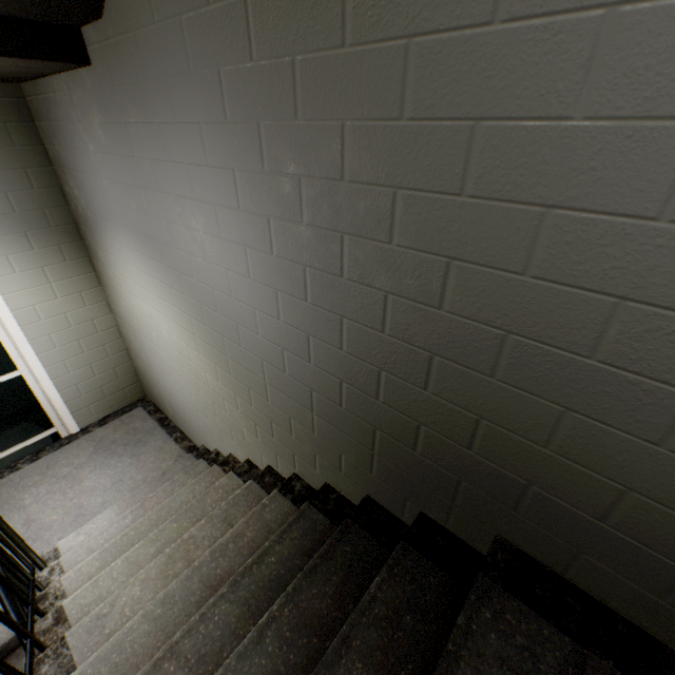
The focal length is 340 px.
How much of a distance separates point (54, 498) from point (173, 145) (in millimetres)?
3577

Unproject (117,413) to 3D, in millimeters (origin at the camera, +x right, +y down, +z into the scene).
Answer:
(-2762, 960, 4238)

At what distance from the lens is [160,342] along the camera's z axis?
3.12 metres

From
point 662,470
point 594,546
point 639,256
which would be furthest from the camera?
point 594,546

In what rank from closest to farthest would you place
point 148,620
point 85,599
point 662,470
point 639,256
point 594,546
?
1. point 639,256
2. point 662,470
3. point 594,546
4. point 148,620
5. point 85,599

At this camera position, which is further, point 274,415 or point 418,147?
point 274,415

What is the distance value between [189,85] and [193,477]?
116 inches

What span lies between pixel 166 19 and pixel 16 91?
8.17 feet

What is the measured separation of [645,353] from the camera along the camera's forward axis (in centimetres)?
76

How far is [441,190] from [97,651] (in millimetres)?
2375

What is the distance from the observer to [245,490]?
2.40m

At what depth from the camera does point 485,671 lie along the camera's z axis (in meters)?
0.97

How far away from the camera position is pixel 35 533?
3008 millimetres

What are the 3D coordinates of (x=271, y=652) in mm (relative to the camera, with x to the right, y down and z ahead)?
(-249, 1188, 1273)

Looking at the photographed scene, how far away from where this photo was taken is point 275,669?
4.05 feet

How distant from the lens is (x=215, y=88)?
51.3 inches

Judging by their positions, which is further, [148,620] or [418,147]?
[148,620]

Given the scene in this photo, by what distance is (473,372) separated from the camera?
1.07 meters

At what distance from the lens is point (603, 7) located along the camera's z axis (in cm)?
59

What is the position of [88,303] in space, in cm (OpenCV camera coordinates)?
(-268, -37, 363)

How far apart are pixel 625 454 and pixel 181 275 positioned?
2327 mm

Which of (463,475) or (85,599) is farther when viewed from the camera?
(85,599)

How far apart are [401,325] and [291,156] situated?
0.71 meters
